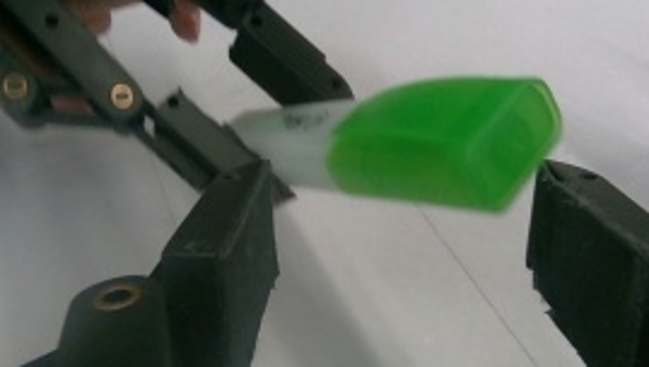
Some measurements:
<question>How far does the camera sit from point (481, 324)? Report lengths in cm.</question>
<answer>Maybe 18.1 centimetres.</answer>
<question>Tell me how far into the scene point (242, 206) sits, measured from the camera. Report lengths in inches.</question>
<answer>Estimated at 3.2 inches.</answer>
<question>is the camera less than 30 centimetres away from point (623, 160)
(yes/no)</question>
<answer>yes</answer>
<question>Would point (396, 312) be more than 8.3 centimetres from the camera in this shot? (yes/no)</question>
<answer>yes</answer>
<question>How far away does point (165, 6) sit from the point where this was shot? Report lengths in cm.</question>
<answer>16.7 centimetres, roughly.</answer>
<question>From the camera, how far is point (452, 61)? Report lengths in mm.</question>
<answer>The camera is 264 millimetres from point (452, 61).</answer>
